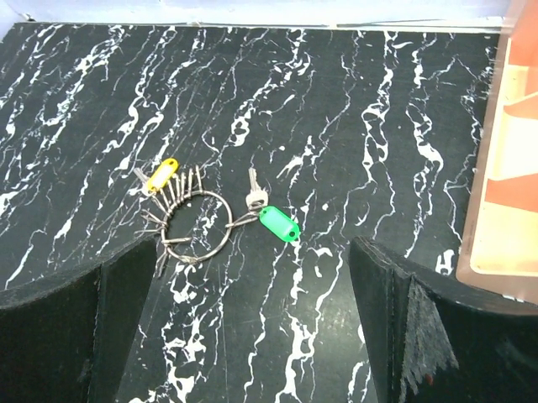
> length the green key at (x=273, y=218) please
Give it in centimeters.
close to 4.9 cm
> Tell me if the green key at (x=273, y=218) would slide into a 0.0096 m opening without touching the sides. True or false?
False
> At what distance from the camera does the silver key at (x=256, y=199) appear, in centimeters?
36.3 cm from the camera.
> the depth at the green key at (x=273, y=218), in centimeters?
Around 34.6 cm.
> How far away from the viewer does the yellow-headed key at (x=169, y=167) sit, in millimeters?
Maybe 407 mm.
